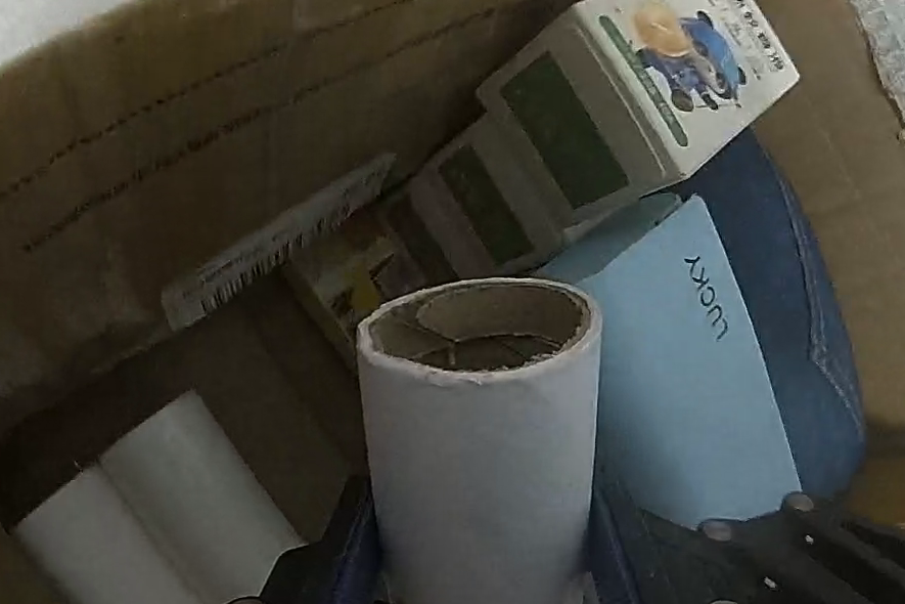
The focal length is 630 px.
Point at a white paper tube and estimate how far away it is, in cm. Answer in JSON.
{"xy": [477, 377], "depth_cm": 9.0}
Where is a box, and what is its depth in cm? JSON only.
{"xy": [647, 77], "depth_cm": 13.5}
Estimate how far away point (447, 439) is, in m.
0.093
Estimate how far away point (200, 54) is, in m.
0.074
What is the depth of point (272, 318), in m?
0.239
